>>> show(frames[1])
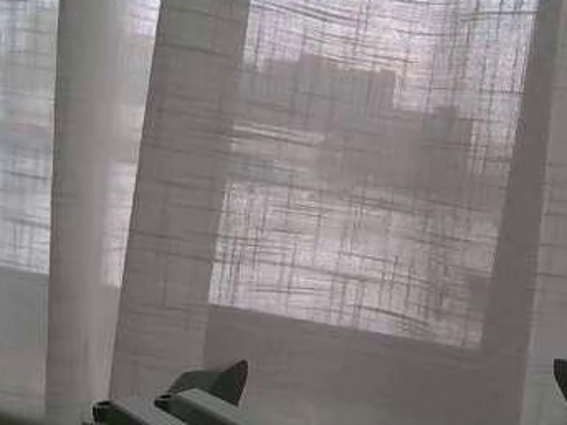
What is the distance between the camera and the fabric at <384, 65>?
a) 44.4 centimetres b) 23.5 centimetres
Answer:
a
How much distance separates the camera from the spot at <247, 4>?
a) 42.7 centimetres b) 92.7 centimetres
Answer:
a
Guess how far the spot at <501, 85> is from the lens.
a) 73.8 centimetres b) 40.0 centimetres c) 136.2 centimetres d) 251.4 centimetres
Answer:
b
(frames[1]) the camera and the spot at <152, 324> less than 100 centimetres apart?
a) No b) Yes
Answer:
b
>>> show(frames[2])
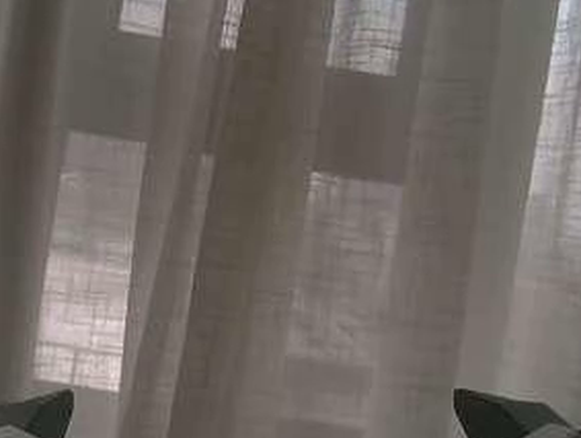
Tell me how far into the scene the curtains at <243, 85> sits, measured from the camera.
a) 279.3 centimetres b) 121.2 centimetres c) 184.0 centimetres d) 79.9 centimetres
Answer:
d
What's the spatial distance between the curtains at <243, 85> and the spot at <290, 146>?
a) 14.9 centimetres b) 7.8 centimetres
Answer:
b
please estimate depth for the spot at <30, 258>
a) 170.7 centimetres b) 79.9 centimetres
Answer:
b
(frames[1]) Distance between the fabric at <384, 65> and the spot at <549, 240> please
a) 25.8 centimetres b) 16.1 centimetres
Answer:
b
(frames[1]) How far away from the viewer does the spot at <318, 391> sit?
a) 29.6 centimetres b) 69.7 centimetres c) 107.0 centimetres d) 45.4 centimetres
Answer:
d
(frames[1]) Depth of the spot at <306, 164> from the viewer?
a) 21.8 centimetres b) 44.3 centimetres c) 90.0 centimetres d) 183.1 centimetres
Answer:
b
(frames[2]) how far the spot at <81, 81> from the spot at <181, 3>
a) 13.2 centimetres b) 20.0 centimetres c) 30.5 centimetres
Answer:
a
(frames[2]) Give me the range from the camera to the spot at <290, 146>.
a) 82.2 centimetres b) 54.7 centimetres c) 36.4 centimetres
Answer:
a
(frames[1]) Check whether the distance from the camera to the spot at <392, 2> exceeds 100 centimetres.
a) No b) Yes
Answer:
a
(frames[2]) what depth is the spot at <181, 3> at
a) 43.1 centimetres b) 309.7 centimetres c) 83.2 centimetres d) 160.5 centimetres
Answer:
c
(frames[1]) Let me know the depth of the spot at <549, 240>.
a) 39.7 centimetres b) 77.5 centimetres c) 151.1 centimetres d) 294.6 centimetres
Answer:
a
